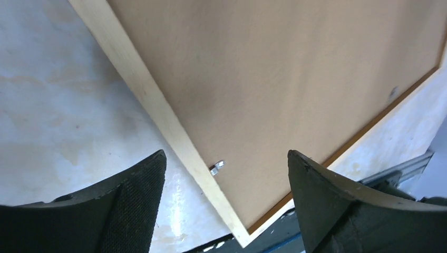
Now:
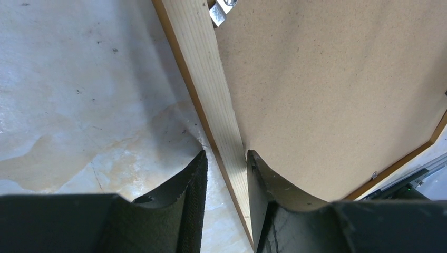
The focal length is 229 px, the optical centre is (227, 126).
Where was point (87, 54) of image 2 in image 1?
out of view
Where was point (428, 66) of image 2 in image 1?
[391, 32]
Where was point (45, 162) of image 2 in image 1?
out of view
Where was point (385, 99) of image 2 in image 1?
[361, 53]
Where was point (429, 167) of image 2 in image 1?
[403, 168]
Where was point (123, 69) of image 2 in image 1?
out of view
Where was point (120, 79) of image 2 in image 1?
out of view
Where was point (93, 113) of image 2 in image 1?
out of view
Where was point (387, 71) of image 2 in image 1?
[361, 21]
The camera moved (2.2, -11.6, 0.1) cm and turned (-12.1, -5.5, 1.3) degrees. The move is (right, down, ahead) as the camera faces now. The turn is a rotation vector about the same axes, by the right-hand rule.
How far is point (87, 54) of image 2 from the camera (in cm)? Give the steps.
In image 1: out of view, so can't triangulate
Depth by eye: about 8.9 cm
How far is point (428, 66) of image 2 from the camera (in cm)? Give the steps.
In image 1: (391, 32)
Lens distortion: small
Without the rotation = (391, 32) rotated by (12.1, 5.5, -1.3) degrees = (449, -48)
Disparity in y = -48 - 66 = -114 px
Pixels from centre = -48 - 126 = -174 px
Depth = (focal length * move down - pixels from centre * move ahead) / disparity = (229 * (-11.6) - (-174) * 0.1) / (-114) = (-2656.4 - (-17.4)) / (-114) = -2639 / (-114) = 23.1 cm
